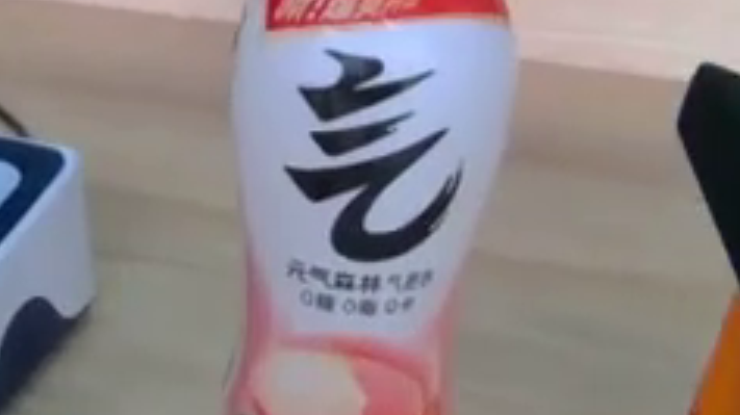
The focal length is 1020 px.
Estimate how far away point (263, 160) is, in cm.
22.4
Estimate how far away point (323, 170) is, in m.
0.217
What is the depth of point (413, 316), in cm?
23.7
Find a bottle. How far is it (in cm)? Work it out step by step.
Pixel: (370, 101)
Edges: (240, 160), (488, 188)
Size in the image = √((488 - 240)² + (188 - 160)²) = 250 px
Actual size ≈ 5.6 cm
Distance from the camera = focal length × actual size / size in the image = 1020 × 5.6 / 250 = 22.8 cm
